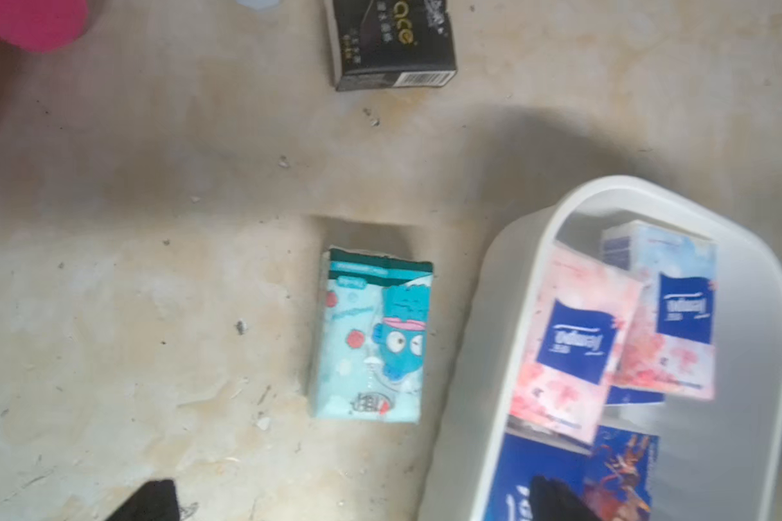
quick check: the white shallow plastic tray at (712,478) left or right of the tool tip -> Right
How far in front of the end effector tip, along its axis, is the white shallow plastic tray? Measure in millimeters. -> Approximately 94 millimeters
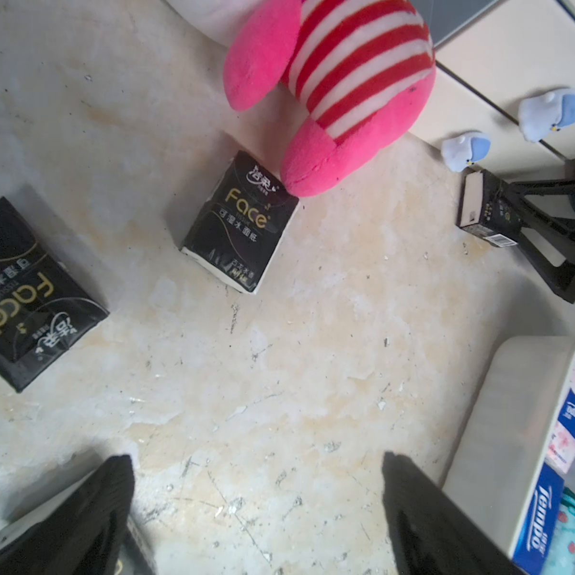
quick check: the box at (490,220) left or right of the tool tip -> Right
How far in front of the end effector tip, along its axis, is the box at (490,220)? Measure in millimeters. -> Approximately 206 millimeters
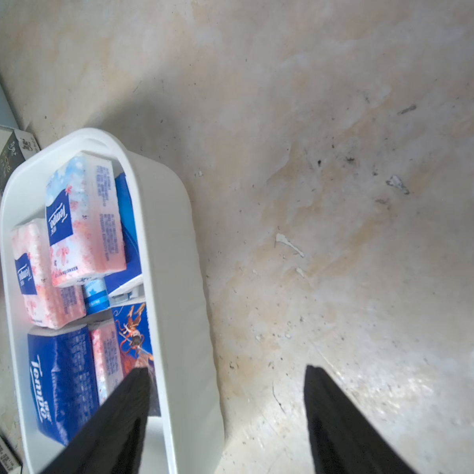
quick check: the white shallow plastic tray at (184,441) left or right of the tool tip -> Left
How far in front of the end effector tip, along its axis, is the white shallow plastic tray? Measure in millimeters. -> Approximately 14 millimeters
